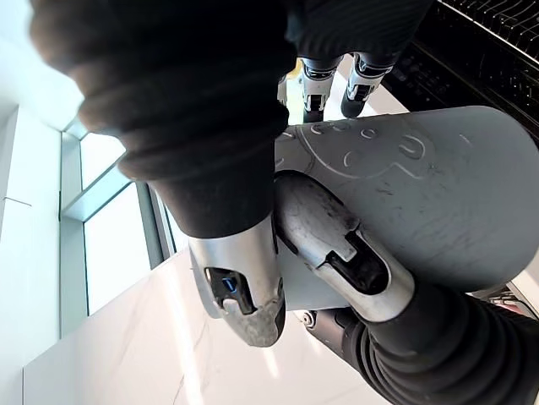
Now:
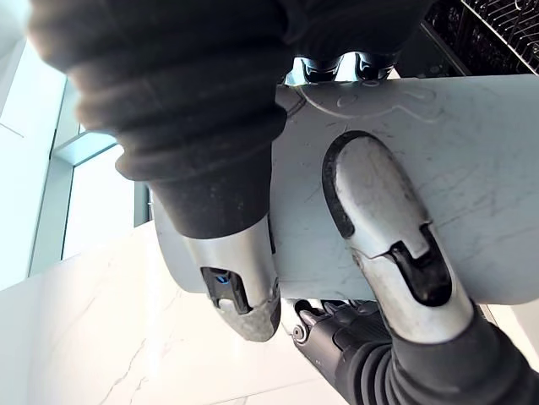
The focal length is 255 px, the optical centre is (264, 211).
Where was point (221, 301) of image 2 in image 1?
on the gripper
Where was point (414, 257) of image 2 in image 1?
moved
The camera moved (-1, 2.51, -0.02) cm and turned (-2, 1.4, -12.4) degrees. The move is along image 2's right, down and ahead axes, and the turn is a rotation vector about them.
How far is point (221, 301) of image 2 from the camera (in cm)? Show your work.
Same point in image 1: it moves with the camera, so can't triangulate
Estimated depth ~ 7.4 cm
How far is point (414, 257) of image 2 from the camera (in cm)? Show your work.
Same point in image 1: it moved, so can't triangulate
Estimated depth ~ 7.1 cm
